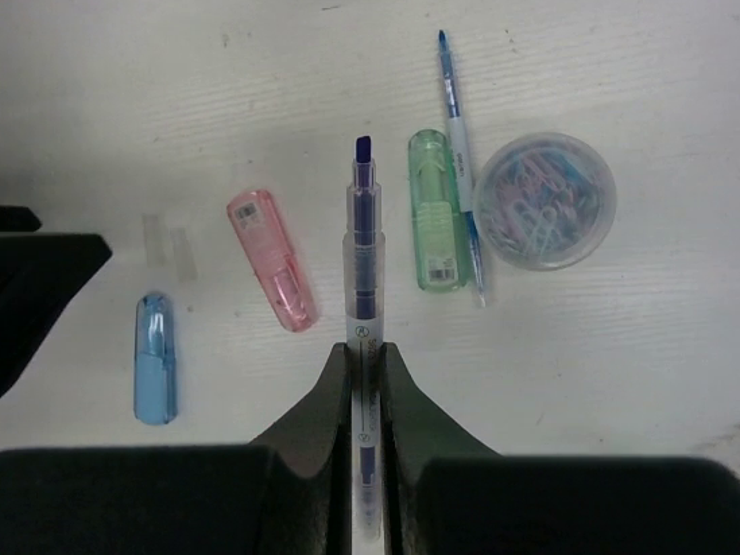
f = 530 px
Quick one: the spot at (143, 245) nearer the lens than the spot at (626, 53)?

No.

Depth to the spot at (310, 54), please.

Approximately 287 millimeters.

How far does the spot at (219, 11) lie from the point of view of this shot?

Approximately 293 millimeters.

